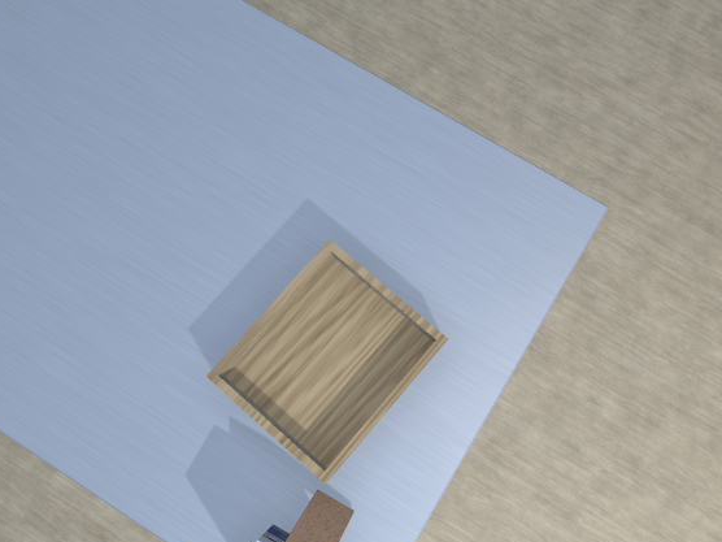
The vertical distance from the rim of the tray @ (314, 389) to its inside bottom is 25 millimeters.
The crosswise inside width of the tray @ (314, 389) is 137 millimeters.
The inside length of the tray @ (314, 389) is 162 millimeters.
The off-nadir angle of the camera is 13 degrees.
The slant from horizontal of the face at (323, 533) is 58 degrees.
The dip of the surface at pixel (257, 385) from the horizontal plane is 0 degrees.
